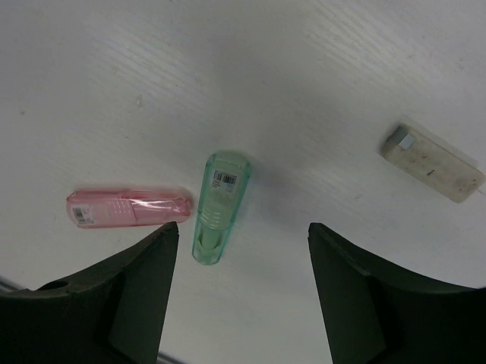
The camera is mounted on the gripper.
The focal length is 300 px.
Question: From the camera's perspective, is 'to the right of the pink tube near (127,208)' a wrong description of where the green tube near (220,206) is? Format: JSON
Answer: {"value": "no"}

Question: Which way does the green tube near (220,206) slide in the picture if it's pulled away from the pink tube near (127,208), right or left? Format: JSON
Answer: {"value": "right"}

